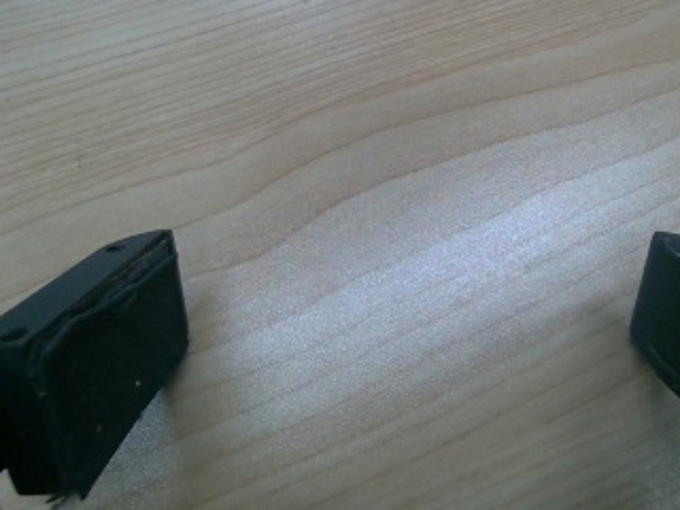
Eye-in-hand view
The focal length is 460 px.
Give the depth of the spot at (256, 387) relative to the camera. Give it in cm. Digits only. Answer: 9.9
How much is the distance from the spot at (315, 443) to the spot at (256, 387), in cm? Digits only. Answer: 1.7
How far off is the spot at (13, 96) from whoever took this picture, in cm? Digits only. Answer: 13.0
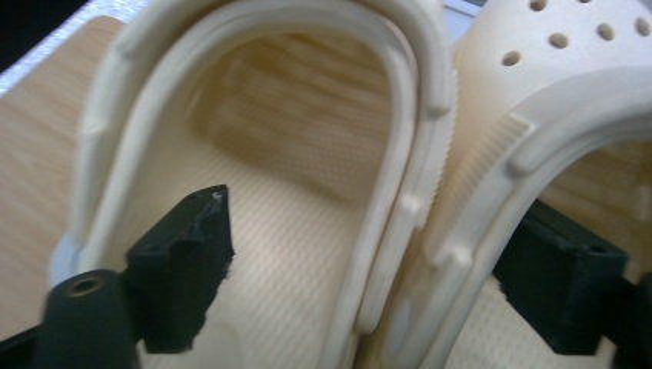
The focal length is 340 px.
Give the depth of the spot at (395, 302) relative to the camera. Give it in cm. Digits only. Answer: 8.6
How much is the distance from the spot at (323, 60) to the spot at (34, 232), in cm? Digits only. Answer: 34.7
How far off is the spot at (222, 308) from whoever took this picture, in cm? Digits only. Answer: 11.3
